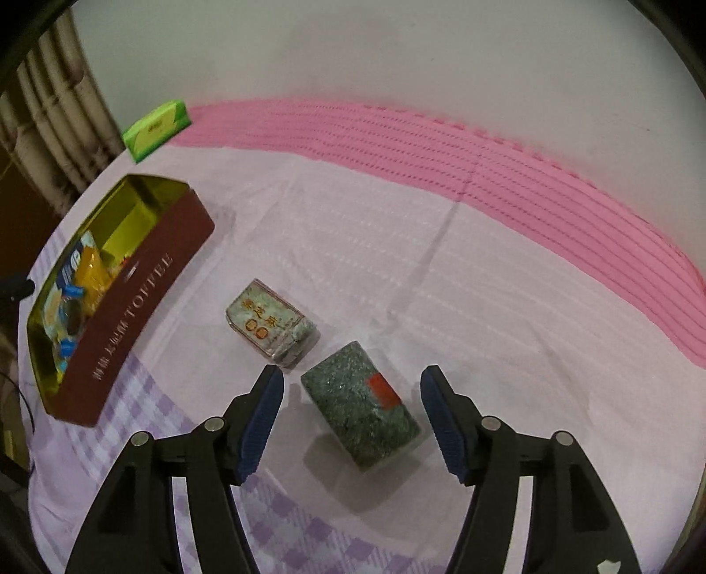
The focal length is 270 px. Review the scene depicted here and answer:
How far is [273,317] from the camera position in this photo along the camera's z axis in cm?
14.8

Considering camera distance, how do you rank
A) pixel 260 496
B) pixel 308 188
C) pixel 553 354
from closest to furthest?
pixel 260 496
pixel 553 354
pixel 308 188

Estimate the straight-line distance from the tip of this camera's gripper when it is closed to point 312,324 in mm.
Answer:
39

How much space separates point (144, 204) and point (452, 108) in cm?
40.7

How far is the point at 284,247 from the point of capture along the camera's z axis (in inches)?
7.92

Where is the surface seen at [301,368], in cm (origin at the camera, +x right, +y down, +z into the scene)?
(-3.0, 4.1, 15.8)

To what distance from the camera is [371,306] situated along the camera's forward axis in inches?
6.77

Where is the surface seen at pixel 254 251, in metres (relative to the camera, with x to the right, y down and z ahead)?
(-0.077, -0.038, 0.202)

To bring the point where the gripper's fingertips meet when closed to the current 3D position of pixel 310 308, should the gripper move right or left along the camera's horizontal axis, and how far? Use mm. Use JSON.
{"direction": "left", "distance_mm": 28}

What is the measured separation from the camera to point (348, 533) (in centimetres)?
10.9

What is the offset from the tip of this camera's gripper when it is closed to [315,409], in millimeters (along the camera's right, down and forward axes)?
(-22, 26, 17)

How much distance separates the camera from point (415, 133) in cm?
26.3

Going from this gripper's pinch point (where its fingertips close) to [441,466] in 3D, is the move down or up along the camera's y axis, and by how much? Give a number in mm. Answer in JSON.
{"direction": "down", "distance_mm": 54}

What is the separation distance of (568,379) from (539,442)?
10.5 centimetres

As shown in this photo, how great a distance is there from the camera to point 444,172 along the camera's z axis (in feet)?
0.75

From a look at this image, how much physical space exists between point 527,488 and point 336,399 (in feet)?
0.42

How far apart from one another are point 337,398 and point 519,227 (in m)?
0.20

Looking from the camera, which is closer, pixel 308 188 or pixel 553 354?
pixel 553 354

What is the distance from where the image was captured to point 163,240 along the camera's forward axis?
6.81 inches

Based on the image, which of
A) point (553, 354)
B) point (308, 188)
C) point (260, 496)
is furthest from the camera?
point (308, 188)

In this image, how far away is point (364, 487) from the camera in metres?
0.12

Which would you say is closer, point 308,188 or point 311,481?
point 311,481

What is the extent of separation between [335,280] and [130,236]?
0.27 metres

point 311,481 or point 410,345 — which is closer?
point 311,481

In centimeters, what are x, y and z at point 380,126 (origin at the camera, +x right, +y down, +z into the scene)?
(3.4, -20.8, 27.5)

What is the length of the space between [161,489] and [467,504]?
5.73 inches

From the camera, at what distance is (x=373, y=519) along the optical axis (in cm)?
11.2
